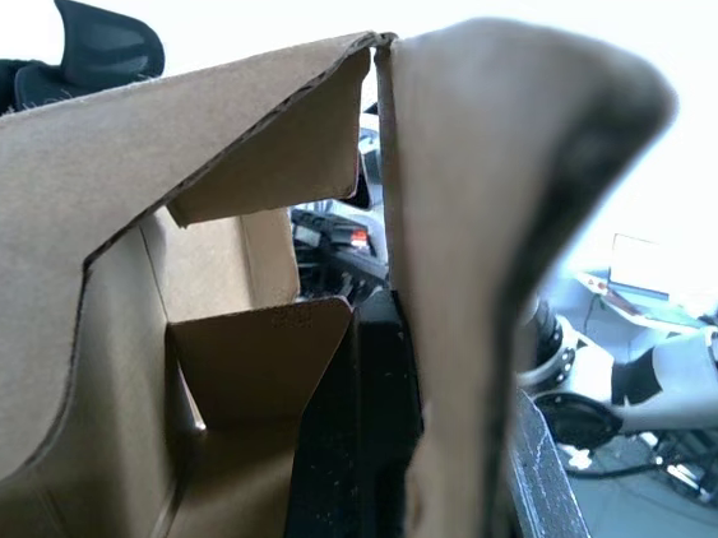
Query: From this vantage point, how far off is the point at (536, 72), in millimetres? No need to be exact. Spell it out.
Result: Sixty-one millimetres
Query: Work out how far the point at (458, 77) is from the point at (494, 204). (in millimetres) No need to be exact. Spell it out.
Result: Twenty-three millimetres
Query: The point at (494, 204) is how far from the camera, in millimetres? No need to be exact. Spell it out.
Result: Sixty-three millimetres
